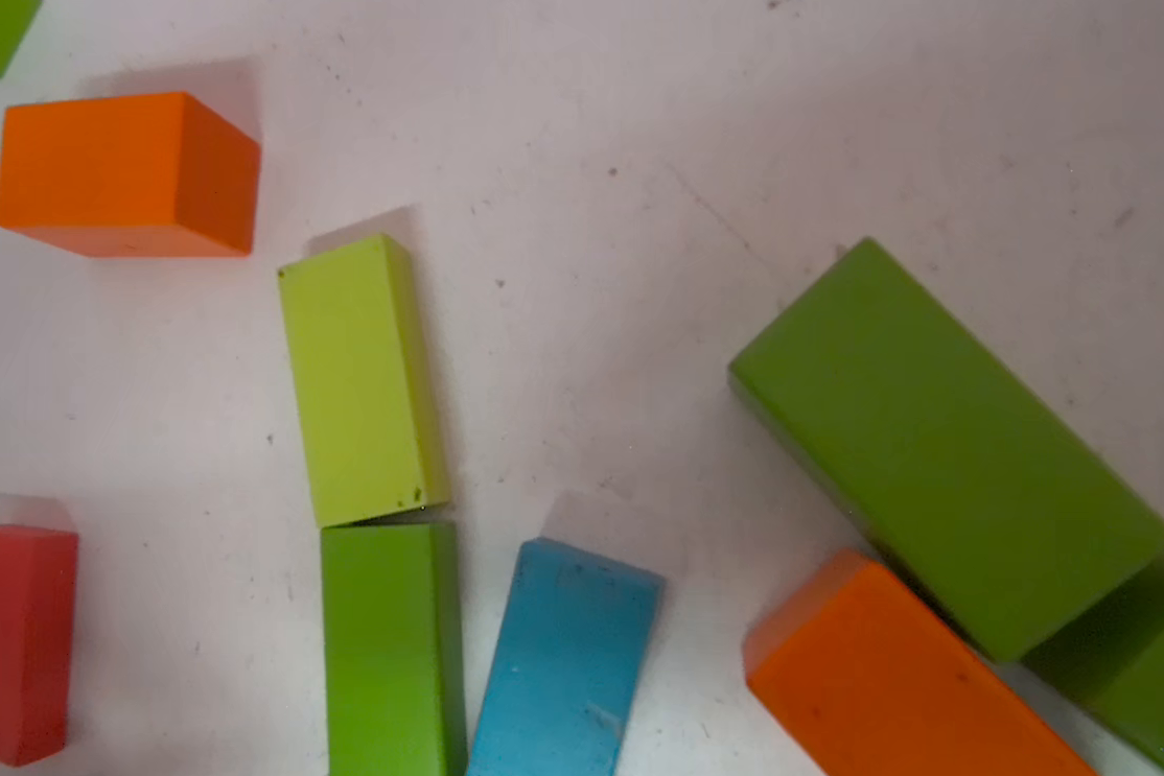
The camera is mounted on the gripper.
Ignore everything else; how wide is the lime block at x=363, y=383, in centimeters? 3.2 centimeters
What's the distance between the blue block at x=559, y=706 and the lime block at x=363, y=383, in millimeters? 79 millimeters
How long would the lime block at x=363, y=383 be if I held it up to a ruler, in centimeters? 5.9 centimeters
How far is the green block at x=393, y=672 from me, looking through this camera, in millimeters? 158 millimeters
